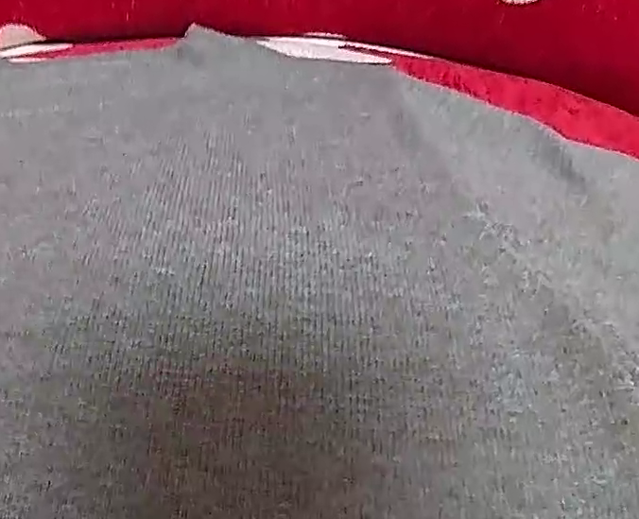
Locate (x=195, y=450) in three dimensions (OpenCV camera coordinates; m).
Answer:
(-0.027, 0.041, 0.118)

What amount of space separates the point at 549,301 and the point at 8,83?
0.27 meters

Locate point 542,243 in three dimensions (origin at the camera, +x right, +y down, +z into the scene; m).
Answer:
(0.075, -0.008, 0.187)

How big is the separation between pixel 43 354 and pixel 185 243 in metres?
0.05

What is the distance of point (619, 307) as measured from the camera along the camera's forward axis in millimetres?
167

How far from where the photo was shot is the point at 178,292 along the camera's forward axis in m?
0.15

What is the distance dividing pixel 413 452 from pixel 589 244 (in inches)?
4.43

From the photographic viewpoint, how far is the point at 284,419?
127 mm

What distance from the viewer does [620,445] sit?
4.86 inches

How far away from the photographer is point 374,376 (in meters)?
0.14

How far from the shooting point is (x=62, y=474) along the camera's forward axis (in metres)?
0.11

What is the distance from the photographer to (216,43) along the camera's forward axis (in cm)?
28.2

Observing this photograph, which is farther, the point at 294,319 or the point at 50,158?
the point at 50,158

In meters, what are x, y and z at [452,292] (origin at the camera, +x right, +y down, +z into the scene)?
(0.038, 0.008, 0.163)

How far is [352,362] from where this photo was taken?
0.14 m

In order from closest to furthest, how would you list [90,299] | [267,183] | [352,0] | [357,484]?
[357,484], [90,299], [267,183], [352,0]

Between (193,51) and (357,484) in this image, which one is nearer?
(357,484)

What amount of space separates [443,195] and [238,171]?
71 mm

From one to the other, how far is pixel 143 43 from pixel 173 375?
0.26m

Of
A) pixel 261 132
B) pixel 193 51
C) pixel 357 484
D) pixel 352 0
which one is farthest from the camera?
pixel 352 0

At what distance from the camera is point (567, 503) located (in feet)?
0.38

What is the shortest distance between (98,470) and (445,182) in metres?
0.15

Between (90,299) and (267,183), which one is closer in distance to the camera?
(90,299)
